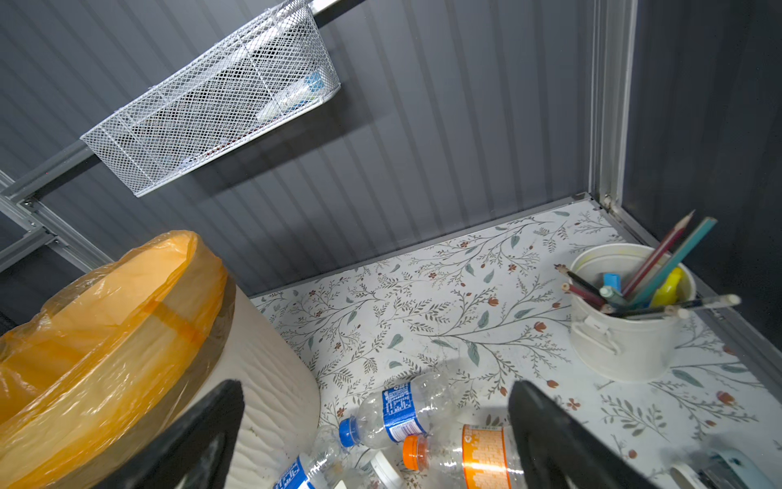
In the wrist view, how should the gripper be shifted to sit in line with the blue-capped bottle seen at (310,472)?
[1] left: 7.6 cm, up: 29.1 cm [2] right: 7.6 cm, down: 29.1 cm [3] left: 7.6 cm, down: 29.1 cm [4] right: 7.6 cm, up: 29.1 cm

[3]

Report the distance the orange label seen at (484,459) lies ahead of the fingertips along the gripper's heading.
[1] 8.3 cm [2] 3.8 cm

[1]

Up or down, going by the wrist camera, to point the end effector at the orange label seen at (484,459)?
[1] down [2] up

[1]

State the lateral offset of the orange label seen at (484,459) with respect to the gripper tips.
[1] right: 10.6 cm [2] left: 10.6 cm

[1]

Compute the distance along the gripper's forward axis from the finger tips to the blue-capped bottle seen at (310,472).
[1] 17.0 cm [2] 11.2 cm

[2]

